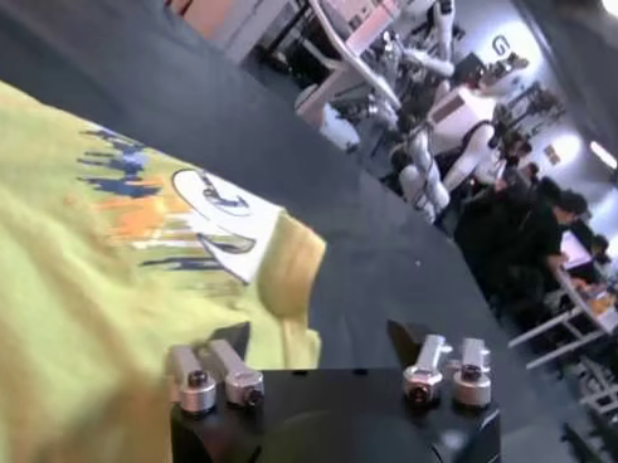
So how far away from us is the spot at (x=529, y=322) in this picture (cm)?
347.9 centimeters
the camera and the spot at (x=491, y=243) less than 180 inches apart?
yes
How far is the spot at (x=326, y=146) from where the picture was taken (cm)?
61.3 centimeters
